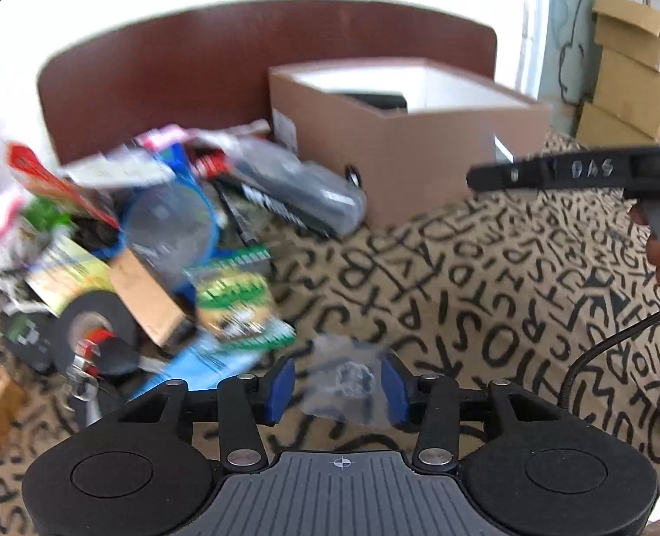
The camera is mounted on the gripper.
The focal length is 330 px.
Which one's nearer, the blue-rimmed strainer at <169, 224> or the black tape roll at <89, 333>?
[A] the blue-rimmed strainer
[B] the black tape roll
B
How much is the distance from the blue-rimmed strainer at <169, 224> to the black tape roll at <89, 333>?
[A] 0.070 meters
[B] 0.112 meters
B
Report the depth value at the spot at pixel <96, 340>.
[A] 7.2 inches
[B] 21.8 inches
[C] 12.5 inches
A
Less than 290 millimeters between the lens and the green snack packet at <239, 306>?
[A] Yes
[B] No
A
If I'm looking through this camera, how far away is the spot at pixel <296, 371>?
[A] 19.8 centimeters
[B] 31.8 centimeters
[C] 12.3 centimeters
A
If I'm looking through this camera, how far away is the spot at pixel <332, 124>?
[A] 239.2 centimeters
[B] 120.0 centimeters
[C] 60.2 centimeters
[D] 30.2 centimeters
D
